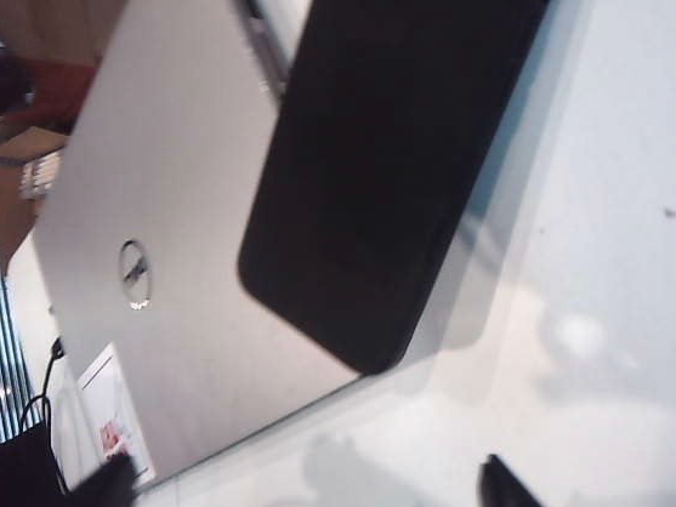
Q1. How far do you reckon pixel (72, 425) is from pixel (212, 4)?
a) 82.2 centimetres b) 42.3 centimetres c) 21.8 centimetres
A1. b

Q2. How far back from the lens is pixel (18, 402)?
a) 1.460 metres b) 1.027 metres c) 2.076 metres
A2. c

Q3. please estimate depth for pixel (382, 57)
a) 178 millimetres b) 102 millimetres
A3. a

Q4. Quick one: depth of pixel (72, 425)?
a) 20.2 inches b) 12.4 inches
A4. a

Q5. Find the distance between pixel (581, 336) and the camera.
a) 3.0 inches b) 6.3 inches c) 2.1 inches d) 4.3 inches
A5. b

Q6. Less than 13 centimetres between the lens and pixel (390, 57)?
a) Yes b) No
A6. b

